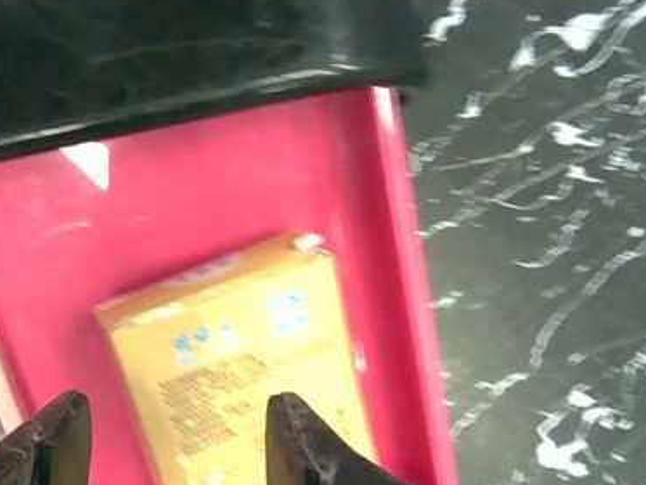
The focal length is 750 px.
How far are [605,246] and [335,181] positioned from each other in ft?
0.656

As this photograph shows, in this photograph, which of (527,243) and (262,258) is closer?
(262,258)

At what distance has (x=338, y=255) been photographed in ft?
0.765

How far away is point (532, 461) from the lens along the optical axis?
0.370m

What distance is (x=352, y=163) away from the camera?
0.225 meters

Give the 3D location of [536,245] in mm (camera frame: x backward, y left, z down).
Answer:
(-374, -99, 2)

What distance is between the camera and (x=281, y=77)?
17.9 centimetres

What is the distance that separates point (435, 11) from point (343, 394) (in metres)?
0.222

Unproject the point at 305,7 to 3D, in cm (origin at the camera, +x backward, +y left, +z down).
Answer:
(-18.2, 0.5, -5.4)

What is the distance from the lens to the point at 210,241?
0.747ft

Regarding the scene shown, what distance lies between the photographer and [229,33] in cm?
17.8

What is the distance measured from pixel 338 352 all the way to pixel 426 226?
164 mm

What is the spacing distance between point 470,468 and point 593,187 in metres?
0.145

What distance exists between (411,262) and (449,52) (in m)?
0.184

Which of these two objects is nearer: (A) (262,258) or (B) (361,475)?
(B) (361,475)

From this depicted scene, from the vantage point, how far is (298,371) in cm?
21.0

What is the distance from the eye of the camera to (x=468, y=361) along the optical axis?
1.209ft

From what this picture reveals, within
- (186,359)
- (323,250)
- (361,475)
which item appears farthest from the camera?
(323,250)

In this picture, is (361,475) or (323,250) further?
(323,250)

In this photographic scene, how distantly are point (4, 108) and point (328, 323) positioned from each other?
0.102m

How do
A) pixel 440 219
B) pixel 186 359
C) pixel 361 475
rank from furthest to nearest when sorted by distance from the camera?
pixel 440 219
pixel 186 359
pixel 361 475

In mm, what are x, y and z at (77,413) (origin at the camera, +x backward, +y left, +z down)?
(-127, 44, 30)

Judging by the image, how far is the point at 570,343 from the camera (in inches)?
14.73
